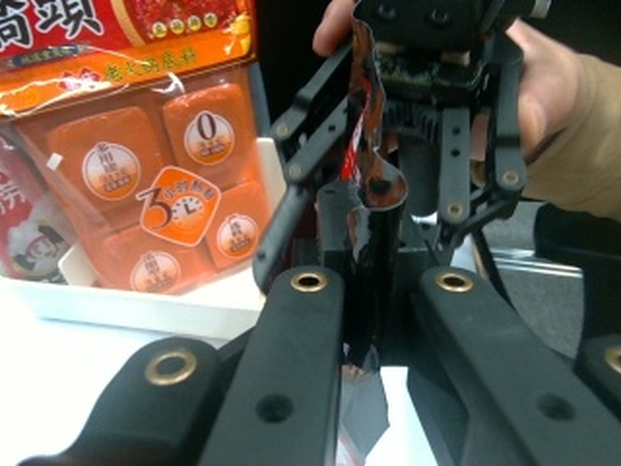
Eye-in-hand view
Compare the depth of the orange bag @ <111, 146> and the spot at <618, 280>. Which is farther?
The spot at <618, 280>.
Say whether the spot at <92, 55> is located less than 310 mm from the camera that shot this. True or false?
True.
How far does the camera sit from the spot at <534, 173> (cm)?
26.9 cm.
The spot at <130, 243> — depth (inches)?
11.3 in.
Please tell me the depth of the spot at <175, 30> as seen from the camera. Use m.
0.264 m.
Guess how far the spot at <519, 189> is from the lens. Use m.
0.138 m.
